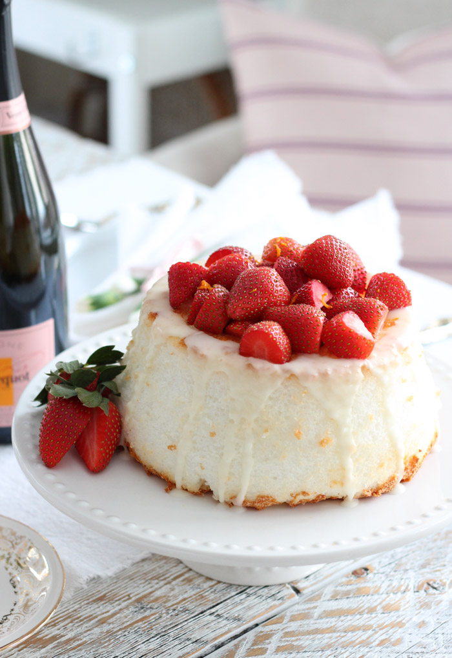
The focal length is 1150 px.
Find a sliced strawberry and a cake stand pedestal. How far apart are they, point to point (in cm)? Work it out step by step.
Sliced strawberry: pixel (99, 437), depth ≈ 73.5 cm
Cake stand pedestal: pixel (252, 573), depth ≈ 75.1 cm
Gap in the image plane ≈ 13.3 cm
Depth gap = 75.1 - 73.5 = 1.6 cm
Straight-line distance = √(gap in the image plane² + depth gap²) = √(13.3² + 1.6²) = 13.4 cm
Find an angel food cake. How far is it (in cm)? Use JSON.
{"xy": [277, 377], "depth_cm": 69.9}
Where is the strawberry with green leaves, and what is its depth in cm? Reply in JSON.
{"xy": [78, 402], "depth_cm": 74.5}
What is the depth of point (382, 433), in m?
0.730
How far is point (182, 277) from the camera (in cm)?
77.1
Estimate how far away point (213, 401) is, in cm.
71.9
